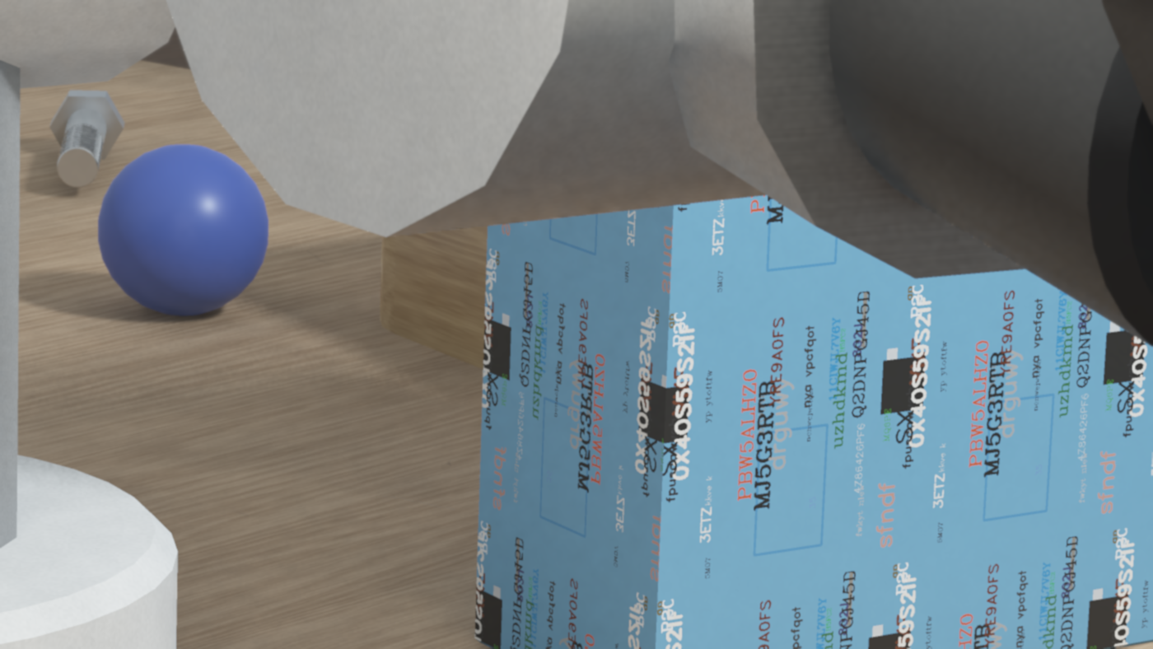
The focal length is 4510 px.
Going straight from the ball at x=183, y=230 to the bolt at x=85, y=134 covers 181 mm.
Seen from the camera, the ball at x=183, y=230 lies at a depth of 1107 mm.
Going straight from the spot at x=90, y=134 to the spot at x=652, y=622 covers 502 mm.
For the spot at x=584, y=0 versus the bolt at x=85, y=134, the deeper object is the bolt at x=85, y=134.
distance from the spot at x=294, y=630 to the spot at x=740, y=296 is roughly 123 mm
Measured from the camera, the spot at x=90, y=134 is 1283 mm away.
